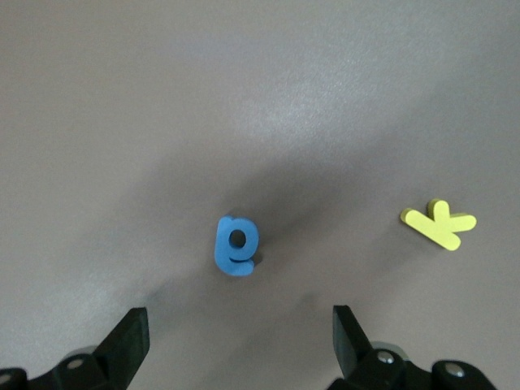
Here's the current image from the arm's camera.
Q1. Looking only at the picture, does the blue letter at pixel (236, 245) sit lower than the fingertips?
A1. No.

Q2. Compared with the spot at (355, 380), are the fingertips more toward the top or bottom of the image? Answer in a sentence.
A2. The fingertips are closer to the top edge than the spot at (355, 380).

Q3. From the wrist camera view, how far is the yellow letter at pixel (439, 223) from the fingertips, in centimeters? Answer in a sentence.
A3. The gap is 11.5cm.

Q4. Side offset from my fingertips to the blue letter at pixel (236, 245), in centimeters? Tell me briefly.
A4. Close to 0.3cm to the left.

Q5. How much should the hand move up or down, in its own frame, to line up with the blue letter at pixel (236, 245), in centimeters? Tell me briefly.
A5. 2.9cm up in the wrist view.

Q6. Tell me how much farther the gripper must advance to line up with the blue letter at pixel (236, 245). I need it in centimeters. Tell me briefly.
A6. 2.2cm or so.

